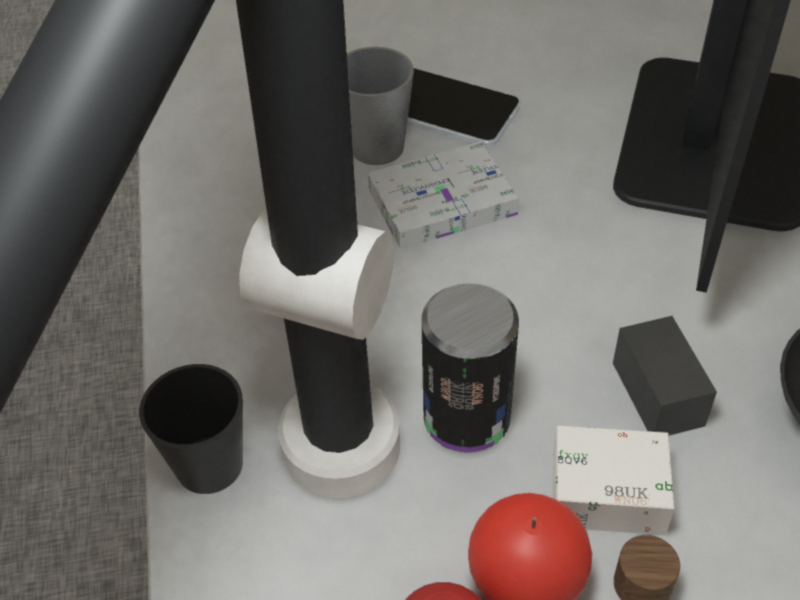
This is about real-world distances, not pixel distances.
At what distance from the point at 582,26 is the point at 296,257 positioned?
0.652 m

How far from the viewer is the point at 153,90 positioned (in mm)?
390

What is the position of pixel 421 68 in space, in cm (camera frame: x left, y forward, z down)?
(-2.2, 108.9, -24.0)

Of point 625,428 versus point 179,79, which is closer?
point 625,428

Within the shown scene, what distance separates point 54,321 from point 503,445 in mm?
1140

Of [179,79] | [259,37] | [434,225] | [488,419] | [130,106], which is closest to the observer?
[130,106]

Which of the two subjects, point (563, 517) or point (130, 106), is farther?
point (563, 517)

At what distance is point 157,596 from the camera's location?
2.335ft

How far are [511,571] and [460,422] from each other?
130 mm

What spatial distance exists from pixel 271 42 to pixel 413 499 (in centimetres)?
38.0

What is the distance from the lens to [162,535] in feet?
2.434

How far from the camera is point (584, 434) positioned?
0.743 meters

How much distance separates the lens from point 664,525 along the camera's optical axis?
0.720m

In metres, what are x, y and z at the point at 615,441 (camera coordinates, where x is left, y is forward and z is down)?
(-0.151, 0.738, 0.099)

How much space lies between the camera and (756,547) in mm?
722

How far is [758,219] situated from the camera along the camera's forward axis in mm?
916

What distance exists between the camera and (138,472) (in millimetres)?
1526
